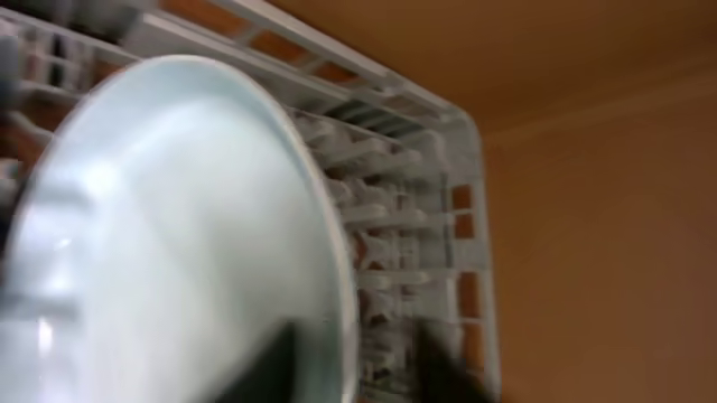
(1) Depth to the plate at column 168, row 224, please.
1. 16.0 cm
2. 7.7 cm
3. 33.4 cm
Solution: 1
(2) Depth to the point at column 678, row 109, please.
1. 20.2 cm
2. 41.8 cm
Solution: 2
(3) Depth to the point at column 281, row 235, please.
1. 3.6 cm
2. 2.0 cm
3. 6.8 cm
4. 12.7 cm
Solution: 4
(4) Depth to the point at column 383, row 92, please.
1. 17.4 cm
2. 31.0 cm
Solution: 2
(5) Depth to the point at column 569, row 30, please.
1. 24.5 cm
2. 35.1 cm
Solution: 2
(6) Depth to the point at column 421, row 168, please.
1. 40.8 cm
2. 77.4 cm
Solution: 1
